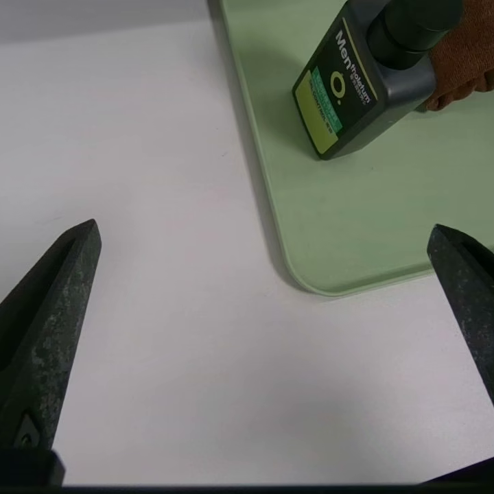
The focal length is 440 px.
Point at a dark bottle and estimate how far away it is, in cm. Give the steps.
Position in the image: (364, 83)
Edge pixels: (324, 37), (425, 100)
Apparent size = √((425 - 324)² + (100 - 37)²) = 119 px
Real size ≈ 7.0 cm
Depth = focal length × real size / apparent size = 440 × 7.0 / 119 = 25.9 cm
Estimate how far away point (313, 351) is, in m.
0.310
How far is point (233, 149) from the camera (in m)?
0.323
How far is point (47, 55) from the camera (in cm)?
31.2
